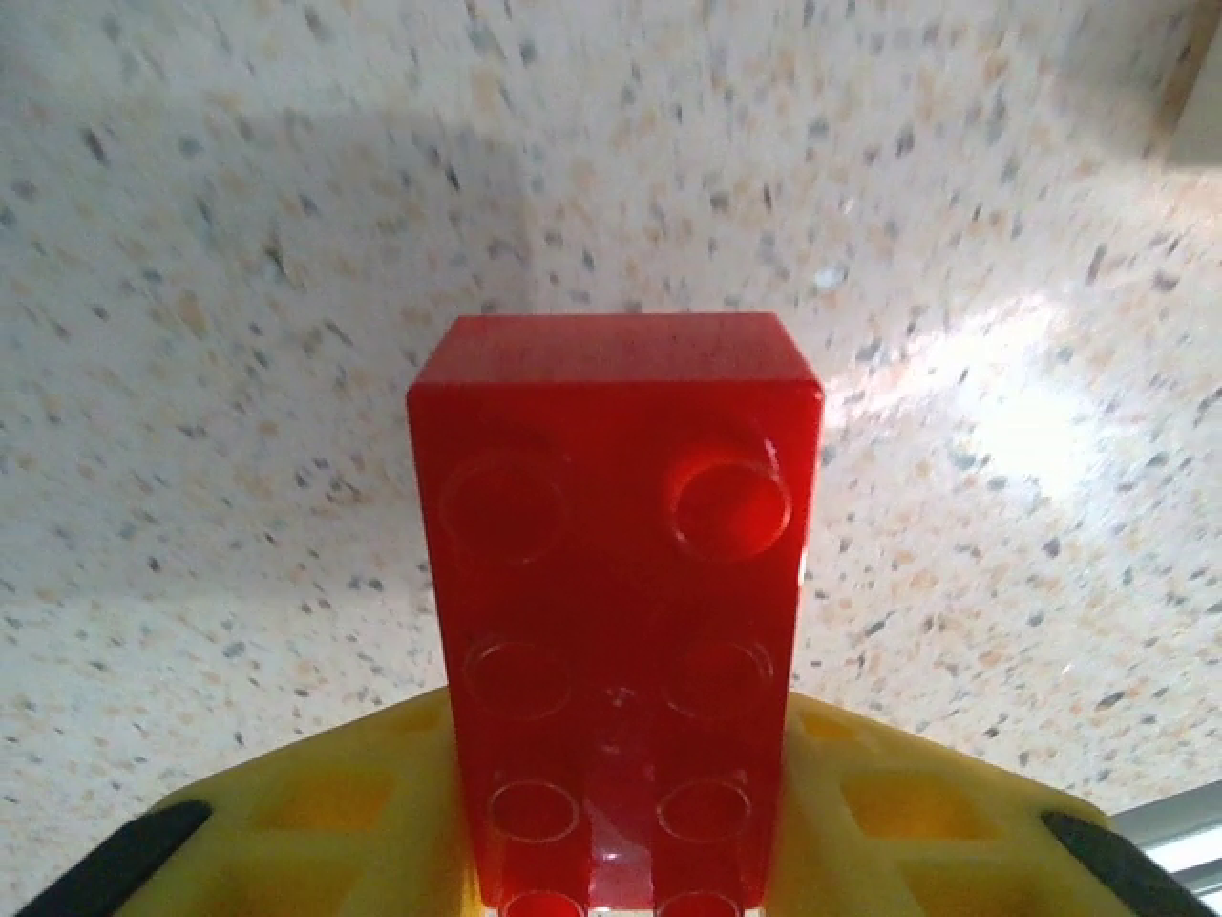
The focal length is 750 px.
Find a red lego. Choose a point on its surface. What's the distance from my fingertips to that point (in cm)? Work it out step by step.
Where the fingertips would meet: at (620, 730), depth ≈ 9.3 cm
Red lego: at (617, 463), depth ≈ 6.0 cm
Forward = object depth - fingertip depth = 6.0 - 9.3 = -3.3 cm
Right of the fingertips ≈ -0.1 cm
Down from the fingertips ≈ -3.4 cm
Total distance = sqrt(forward^2 + right^2 + down^2) = sqrt((-3.3)^2 + (-0.1)^2 + (-3.4)^2) = 4.7 cm
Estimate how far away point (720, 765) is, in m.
0.074
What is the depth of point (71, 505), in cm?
12.0
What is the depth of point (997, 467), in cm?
12.2
